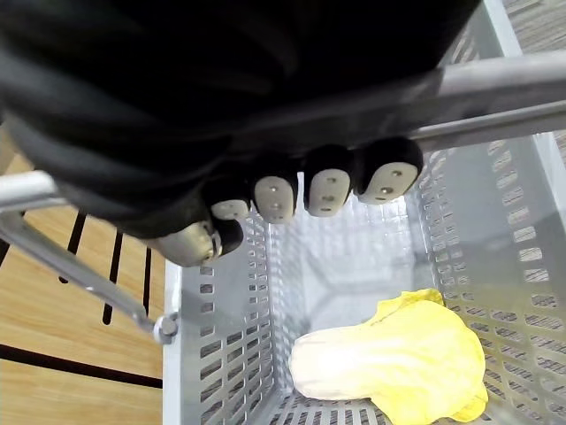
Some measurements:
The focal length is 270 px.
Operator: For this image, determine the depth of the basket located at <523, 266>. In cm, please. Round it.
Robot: Somewhere near 17 centimeters.
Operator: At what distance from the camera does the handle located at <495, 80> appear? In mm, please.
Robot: It's about 64 millimeters away.
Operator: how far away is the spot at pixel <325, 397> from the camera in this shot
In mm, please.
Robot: Depth: 275 millimeters.
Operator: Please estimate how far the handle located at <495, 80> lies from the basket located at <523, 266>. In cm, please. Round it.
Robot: Estimated: 16 centimeters.
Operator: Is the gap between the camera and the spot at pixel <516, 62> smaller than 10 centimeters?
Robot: yes
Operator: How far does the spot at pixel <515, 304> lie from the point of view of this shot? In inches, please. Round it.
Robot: Its depth is about 7 inches.
